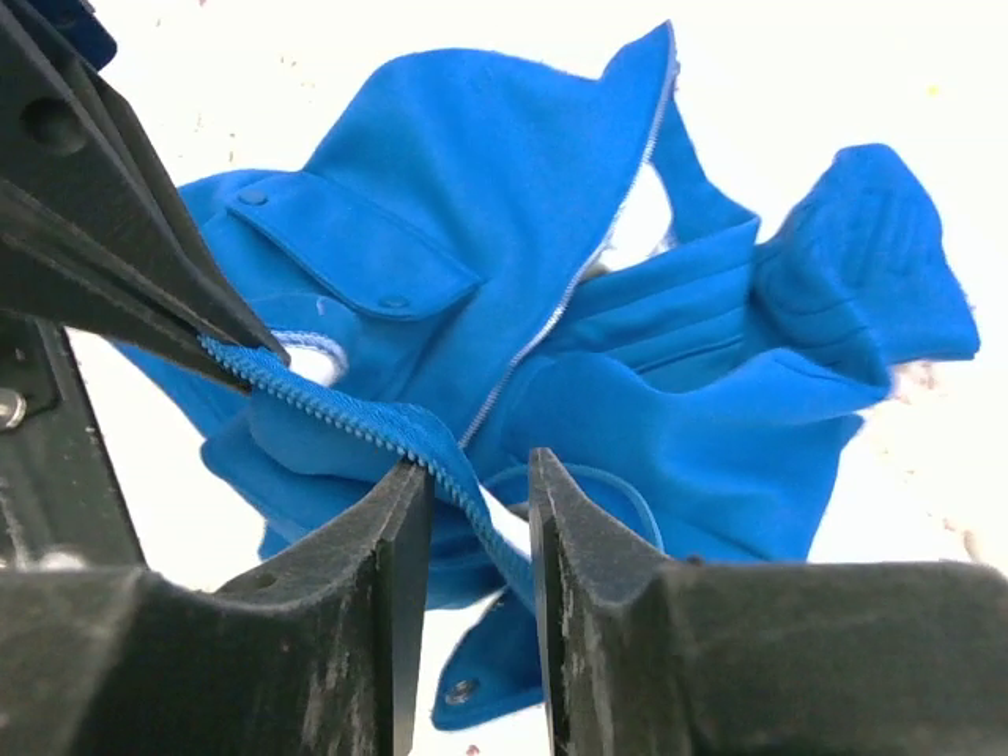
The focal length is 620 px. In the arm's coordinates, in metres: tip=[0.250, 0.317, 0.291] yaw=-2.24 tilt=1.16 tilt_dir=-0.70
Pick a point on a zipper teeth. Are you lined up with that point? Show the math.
Zipper teeth: at (533, 342)
Going straight down, the gripper lands at: (470, 528)
Error right in the picture ≈ 0.035 m
Error up in the picture ≈ 0.102 m
Picture right, in the arm's axes = (cos(yaw), sin(yaw)) = (cos(-2.24), sin(-2.24)) = (-0.620, -0.784)
Picture up, in the arm's axes = (-sin(yaw), cos(yaw)) = (0.784, -0.620)
Move = error right × picture right + error up × picture up = 0.035 × (-0.620, -0.784) + 0.102 × (0.784, -0.620) = (0.058, -0.091) m
Goal = tip + move = (0.250, 0.317) + (0.058, -0.091) = (0.308, 0.226) m
Distance to move = √(0.058² + (-0.091)²) = 0.108 m
Lined up (within 0.02 m)? 0.108 ≥ 0.02, so no
